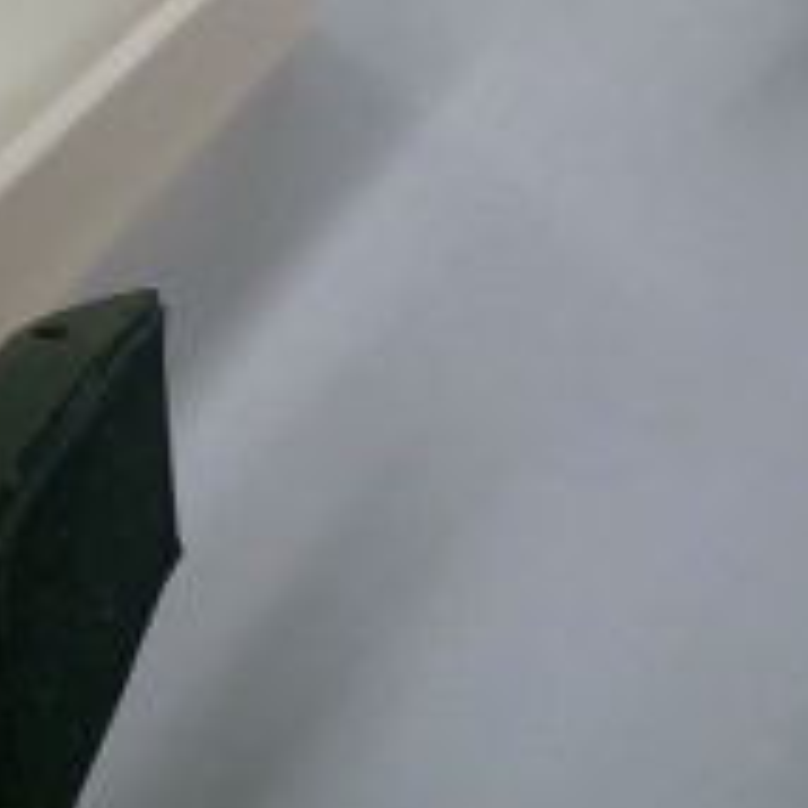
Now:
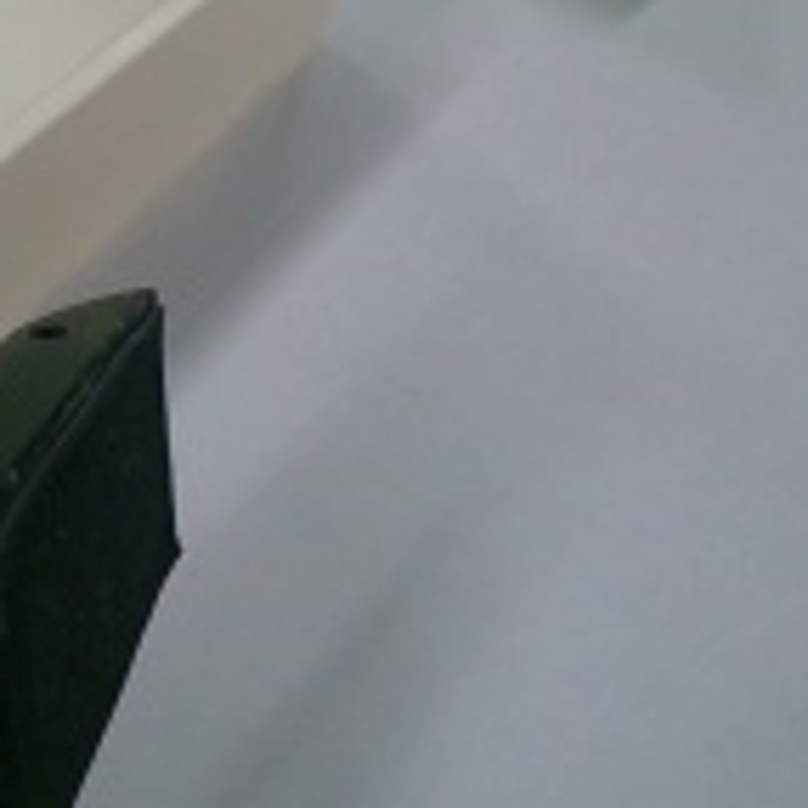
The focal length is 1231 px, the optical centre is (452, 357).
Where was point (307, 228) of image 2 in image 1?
[301, 247]
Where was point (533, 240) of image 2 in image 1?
[551, 252]
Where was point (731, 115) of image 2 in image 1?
[756, 102]
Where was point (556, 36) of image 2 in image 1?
[564, 15]
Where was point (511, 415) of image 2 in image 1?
[536, 457]
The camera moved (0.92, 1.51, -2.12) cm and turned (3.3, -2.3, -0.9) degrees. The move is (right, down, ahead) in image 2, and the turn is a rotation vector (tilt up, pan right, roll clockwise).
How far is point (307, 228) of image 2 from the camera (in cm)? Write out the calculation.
Same point in image 1: (301, 247)
Lens distortion: small
Without the rotation = (301, 247) rotated by (-3.3, 2.3, 0.9) degrees = (353, 317)
Parallax in y = 317 − 228 = 89 px
Pixels from centre = 317 − 357 = -40 px
Depth = (focal length × move down − pixels from centre × move ahead) / parallax = (1231 × 1.51 − (-40) × (-2.12)) / 89 = (1858.81 − 84.8) / 89 = 1774.01 / 89 = 19.9 cm
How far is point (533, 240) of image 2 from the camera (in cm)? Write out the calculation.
Same point in image 1: (551, 252)
Lens distortion: small
Without the rotation = (551, 252) rotated by (-3.3, 2.3, 0.9) degrees = (602, 325)
Parallax in y = 325 − 240 = 85 px
Pixels from centre = 325 − 357 = -32 px
Depth = (focal length × move down − pixels from centre × move ahead) / parallax = (1231 × 1.51 − (-32) × (-2.12)) / 85 = (1858.81 − 67.84) / 85 = 1790.97 / 85 = 21.1 cm
